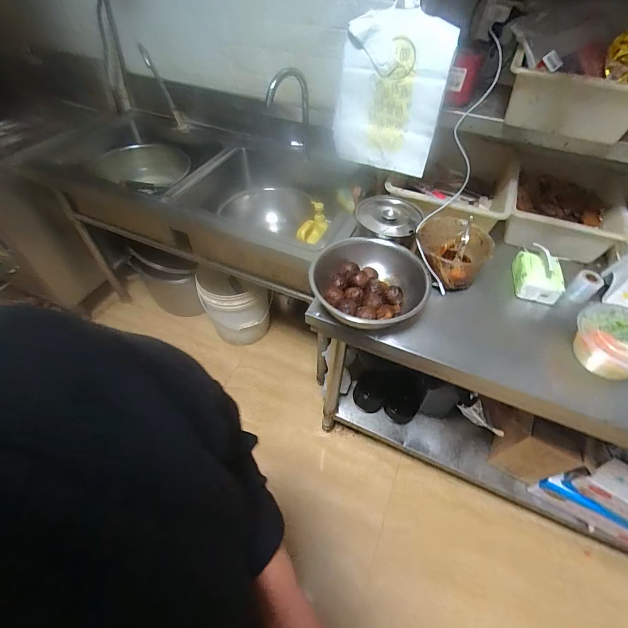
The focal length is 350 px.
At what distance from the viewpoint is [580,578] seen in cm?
115.2

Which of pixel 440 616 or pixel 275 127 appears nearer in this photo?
pixel 440 616

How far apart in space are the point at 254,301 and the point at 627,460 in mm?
1257

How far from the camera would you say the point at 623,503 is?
3.085 feet

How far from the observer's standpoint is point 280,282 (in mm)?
1155

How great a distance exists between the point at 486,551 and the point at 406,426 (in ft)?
1.567

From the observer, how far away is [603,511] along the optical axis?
1033 millimetres

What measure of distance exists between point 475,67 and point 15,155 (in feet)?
5.044

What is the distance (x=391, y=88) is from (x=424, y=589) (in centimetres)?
146.1

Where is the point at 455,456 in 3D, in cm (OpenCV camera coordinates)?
(49.5, 49.9, 121.5)

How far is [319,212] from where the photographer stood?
1.078m

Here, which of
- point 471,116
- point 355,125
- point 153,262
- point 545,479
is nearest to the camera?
point 471,116

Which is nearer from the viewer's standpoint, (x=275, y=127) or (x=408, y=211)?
(x=408, y=211)

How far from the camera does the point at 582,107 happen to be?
0.697 metres

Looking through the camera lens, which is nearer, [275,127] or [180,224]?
[180,224]

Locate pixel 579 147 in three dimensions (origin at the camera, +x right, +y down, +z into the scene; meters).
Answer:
(0.599, -0.376, 0.783)

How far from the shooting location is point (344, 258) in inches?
34.60

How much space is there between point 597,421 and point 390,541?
2.791 ft

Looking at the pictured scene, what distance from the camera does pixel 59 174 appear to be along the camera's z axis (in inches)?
48.33

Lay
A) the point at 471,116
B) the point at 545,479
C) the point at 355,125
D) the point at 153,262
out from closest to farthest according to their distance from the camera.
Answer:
the point at 471,116 → the point at 355,125 → the point at 545,479 → the point at 153,262

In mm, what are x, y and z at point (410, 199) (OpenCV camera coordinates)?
(258, -307, 934)

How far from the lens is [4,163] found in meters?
1.234

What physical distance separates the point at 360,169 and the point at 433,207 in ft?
1.358
